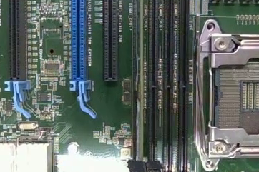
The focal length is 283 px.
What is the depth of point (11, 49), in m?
0.186
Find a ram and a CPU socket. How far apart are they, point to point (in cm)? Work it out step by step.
Ram: at (138, 52), depth ≈ 19.1 cm
CPU socket: at (254, 96), depth ≈ 19.2 cm
Offset across the image ≈ 8.5 cm
Depth offset = 19.2 − 19.1 = 0.1 cm
Distance = √(offset across the image² + depth offset²) = √(8.5² + 0.1²) = 8.5 cm
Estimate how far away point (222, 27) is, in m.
0.192
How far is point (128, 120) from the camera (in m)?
0.193
